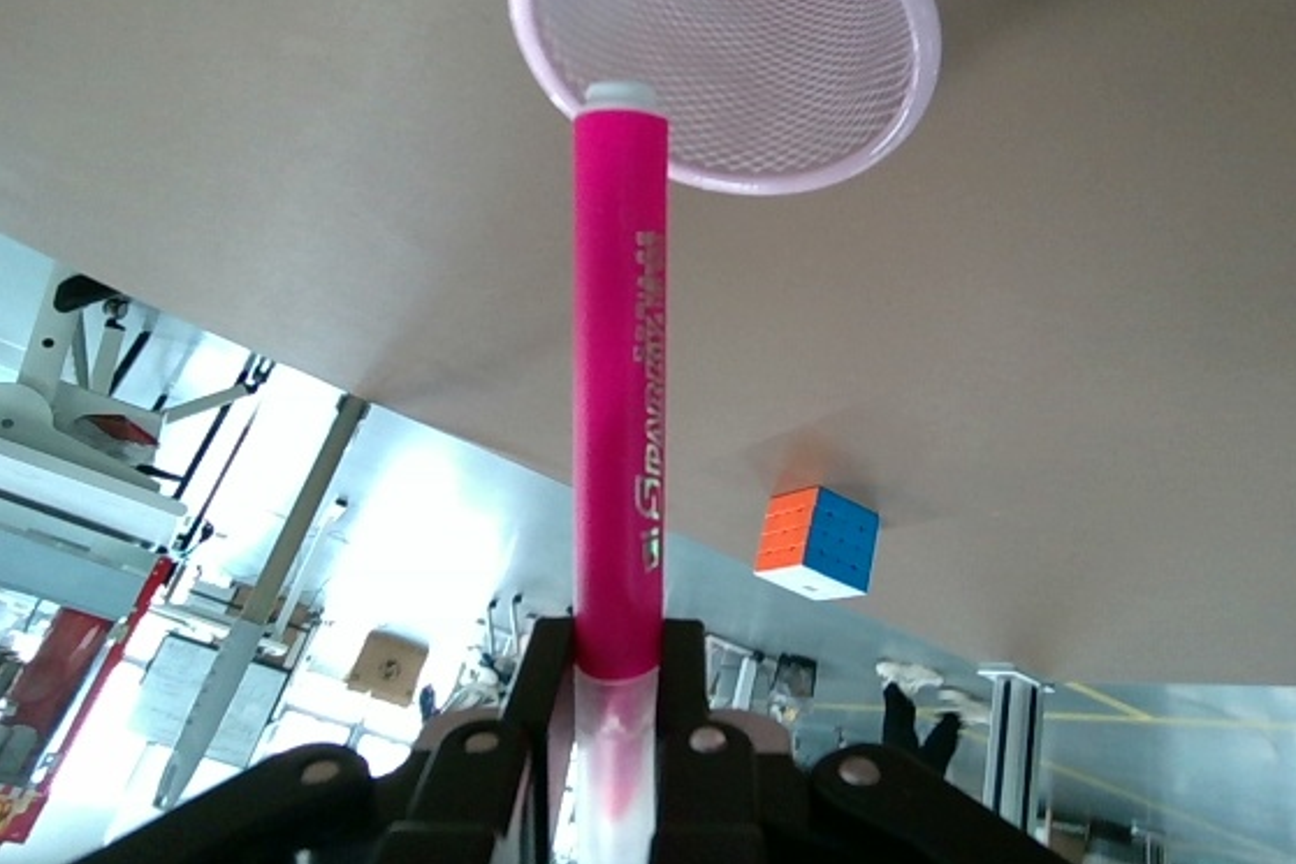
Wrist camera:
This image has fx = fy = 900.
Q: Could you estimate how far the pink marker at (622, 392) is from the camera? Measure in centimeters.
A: 14.0cm.
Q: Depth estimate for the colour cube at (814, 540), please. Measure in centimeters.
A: It's about 62.5cm away.
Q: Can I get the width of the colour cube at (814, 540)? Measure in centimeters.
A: Somewhere near 8.6cm.
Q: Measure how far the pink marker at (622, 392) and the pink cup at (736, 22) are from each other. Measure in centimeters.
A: Approximately 12.9cm.
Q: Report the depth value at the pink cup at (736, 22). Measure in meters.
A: 0.230m or so.
